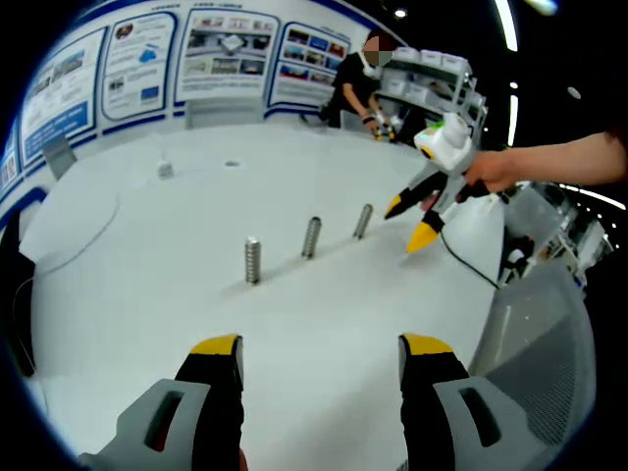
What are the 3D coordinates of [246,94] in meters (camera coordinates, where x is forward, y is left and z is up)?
(1.649, 0.717, 1.476)

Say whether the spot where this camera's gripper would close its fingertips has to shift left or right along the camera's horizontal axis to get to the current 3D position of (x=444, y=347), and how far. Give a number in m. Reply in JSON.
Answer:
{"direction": "right", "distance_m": 0.059}

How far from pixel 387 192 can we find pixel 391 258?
0.260m

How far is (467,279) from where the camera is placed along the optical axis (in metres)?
0.295

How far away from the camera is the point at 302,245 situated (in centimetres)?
28.1

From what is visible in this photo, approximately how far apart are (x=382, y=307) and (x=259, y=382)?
15.5 cm

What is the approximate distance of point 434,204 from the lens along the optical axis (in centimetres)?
25.4

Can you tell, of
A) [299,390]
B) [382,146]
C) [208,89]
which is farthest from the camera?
[208,89]

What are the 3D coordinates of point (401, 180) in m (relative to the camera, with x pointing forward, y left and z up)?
(0.630, -0.279, 0.199)

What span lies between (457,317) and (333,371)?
0.192 m

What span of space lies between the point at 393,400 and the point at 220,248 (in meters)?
0.258

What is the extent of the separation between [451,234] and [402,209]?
0.656ft

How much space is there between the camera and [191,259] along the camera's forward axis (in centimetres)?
21.9

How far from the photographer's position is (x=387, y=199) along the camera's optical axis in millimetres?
467

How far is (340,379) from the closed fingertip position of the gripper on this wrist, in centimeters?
7.6

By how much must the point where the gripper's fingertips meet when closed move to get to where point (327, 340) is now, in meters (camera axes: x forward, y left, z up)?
(0.067, -0.006, -0.037)

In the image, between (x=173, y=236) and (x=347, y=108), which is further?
(x=347, y=108)

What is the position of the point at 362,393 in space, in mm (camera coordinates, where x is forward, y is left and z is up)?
(143, -39, -135)

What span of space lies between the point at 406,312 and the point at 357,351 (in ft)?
0.280

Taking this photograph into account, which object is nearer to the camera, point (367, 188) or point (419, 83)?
point (367, 188)

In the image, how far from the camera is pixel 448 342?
0.635 feet

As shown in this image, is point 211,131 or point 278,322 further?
point 211,131

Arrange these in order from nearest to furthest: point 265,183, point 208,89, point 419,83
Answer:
point 265,183 < point 208,89 < point 419,83

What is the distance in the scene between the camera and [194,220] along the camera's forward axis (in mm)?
273

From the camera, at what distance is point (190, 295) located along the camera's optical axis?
18.3 centimetres

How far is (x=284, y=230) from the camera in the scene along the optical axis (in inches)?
11.76

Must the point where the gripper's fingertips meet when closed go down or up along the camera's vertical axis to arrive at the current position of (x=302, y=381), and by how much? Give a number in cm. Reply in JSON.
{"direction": "down", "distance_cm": 6.1}
